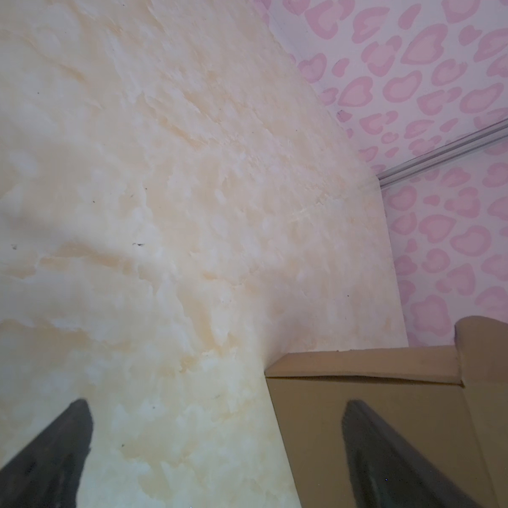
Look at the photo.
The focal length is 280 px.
Guess how far the cardboard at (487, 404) is from the lens. Roughly 164mm
Relative to the gripper, how far over to the left or right is the cardboard? 156mm to the right
